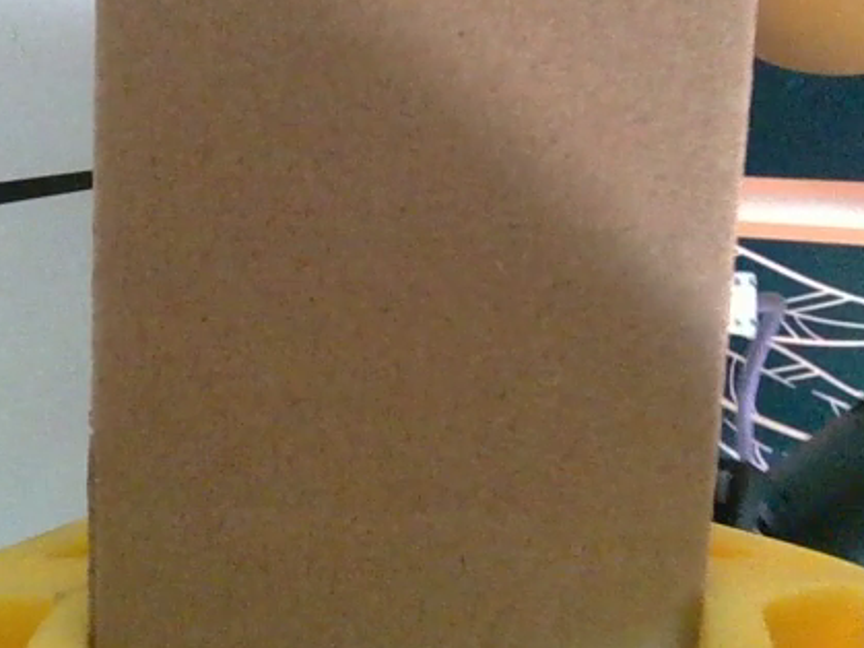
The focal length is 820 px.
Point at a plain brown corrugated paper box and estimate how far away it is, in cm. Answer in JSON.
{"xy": [425, 1], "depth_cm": 5.8}
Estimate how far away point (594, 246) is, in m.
0.060
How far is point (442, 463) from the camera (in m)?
0.062
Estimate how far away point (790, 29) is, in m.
0.532
